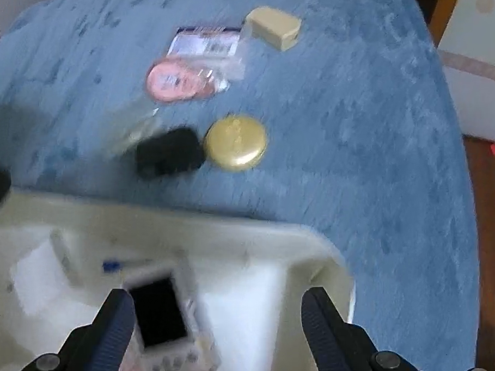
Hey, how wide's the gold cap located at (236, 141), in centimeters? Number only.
5.3
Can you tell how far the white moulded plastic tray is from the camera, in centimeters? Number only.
25.6
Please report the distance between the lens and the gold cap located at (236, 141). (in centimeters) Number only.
28.0
